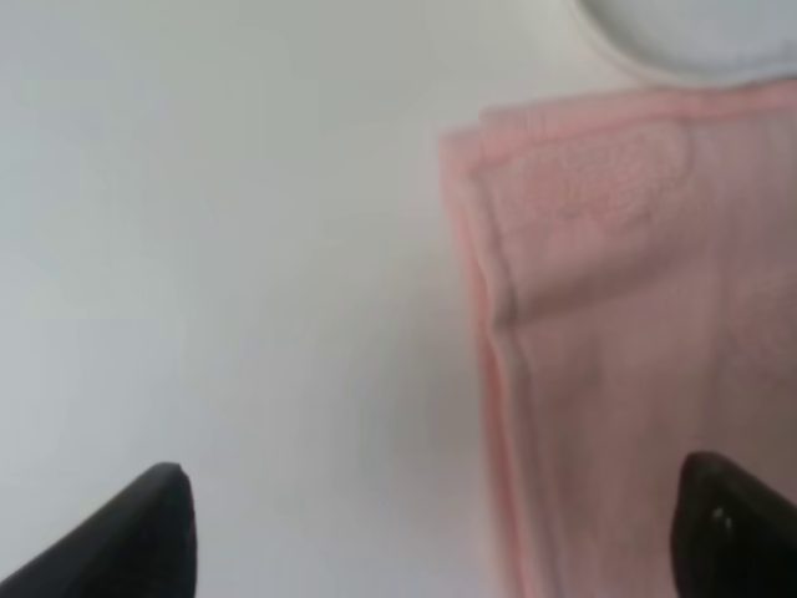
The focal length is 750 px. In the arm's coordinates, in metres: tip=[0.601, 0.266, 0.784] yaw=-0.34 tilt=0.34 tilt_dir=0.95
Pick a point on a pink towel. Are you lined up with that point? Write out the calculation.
Pink towel: at (627, 223)
Spot straight below the gripper: (400, 422)
Error right in the image ≈ 0.050 m
Error up in the image ≈ 0.043 m
Image right, in the arm's axes = (cos(yaw), sin(yaw)) = (cos(-0.34), sin(-0.34)) = (0.943, -0.333)
Image up, in the arm's axes = (-sin(yaw), cos(yaw)) = (0.333, 0.943)
Move = error right · image right + error up · image up = 0.050 · (0.943, -0.333) + 0.043 · (0.333, 0.943) = (0.061, 0.024) m
Target = tip + move = (0.601, 0.266) + (0.061, 0.024) = (0.662, 0.290) m
Distance to move = √(0.061² + 0.024²) = 0.066 m
Lined up (within 0.02 m)? 0.066 ≥ 0.02, so no
